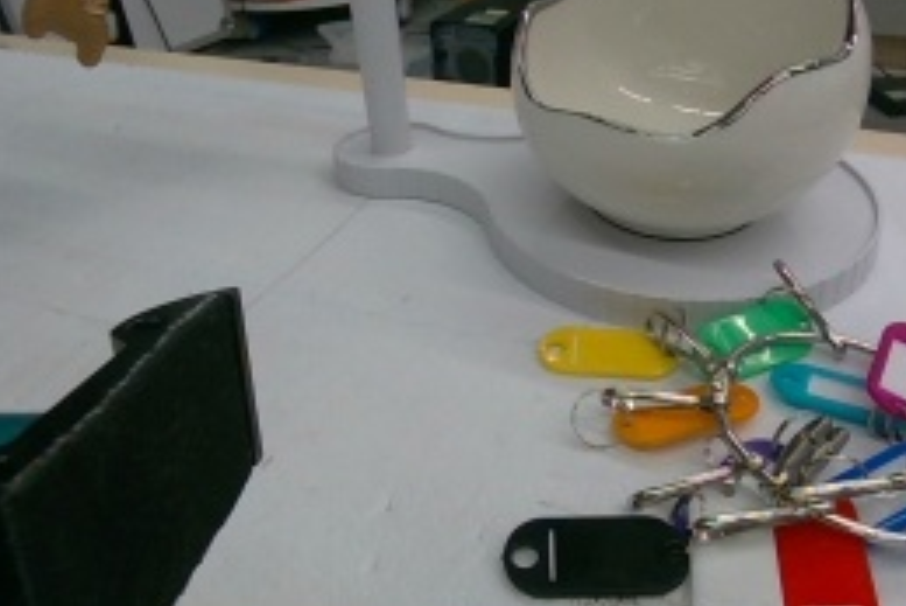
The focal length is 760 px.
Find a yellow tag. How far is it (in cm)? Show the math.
Position in the image: (610, 352)
Edge pixels: (539, 348), (676, 357)
Apparent span = sqrt((676 - 539)^2 + (357 - 348)^2) = 137 px
True span ≈ 4.7 cm
Distance = focal length * true span / apparent span = 760 * 4.7 / 137 = 26.1 cm
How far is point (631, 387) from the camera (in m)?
0.252
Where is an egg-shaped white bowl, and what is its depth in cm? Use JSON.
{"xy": [694, 50], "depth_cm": 33.2}
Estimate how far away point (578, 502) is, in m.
0.213
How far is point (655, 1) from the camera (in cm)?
32.8
